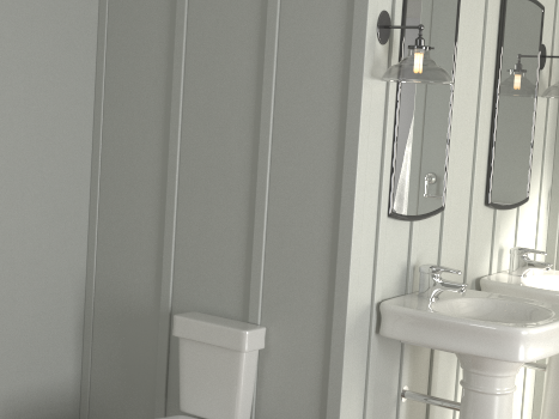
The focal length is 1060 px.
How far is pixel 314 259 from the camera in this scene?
3504 mm

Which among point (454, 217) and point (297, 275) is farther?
point (454, 217)

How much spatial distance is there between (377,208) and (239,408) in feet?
2.68

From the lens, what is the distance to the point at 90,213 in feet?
13.4

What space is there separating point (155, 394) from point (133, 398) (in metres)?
0.11

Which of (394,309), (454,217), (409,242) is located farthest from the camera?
(454,217)

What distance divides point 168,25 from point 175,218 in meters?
0.70

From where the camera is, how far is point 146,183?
12.8 ft

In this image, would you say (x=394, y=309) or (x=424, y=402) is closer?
(x=394, y=309)

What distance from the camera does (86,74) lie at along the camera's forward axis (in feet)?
13.1

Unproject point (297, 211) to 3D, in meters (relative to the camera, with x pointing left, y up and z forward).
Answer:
(-0.06, -0.01, 3.53)

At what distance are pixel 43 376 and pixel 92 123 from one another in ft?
3.20

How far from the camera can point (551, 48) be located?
15.3ft

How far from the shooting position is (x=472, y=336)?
3.37 meters

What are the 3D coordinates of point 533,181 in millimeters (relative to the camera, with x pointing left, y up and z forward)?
(-1105, 124, 4658)

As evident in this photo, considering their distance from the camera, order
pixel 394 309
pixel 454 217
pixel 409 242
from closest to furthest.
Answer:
pixel 394 309 → pixel 409 242 → pixel 454 217

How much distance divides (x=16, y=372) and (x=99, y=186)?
765 mm

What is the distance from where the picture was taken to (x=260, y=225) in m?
3.61

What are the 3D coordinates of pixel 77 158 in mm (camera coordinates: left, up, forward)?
(768, 193, 3988)

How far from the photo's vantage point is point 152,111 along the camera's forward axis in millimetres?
3873

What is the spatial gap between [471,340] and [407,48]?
0.99 metres

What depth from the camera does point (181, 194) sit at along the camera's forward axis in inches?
150
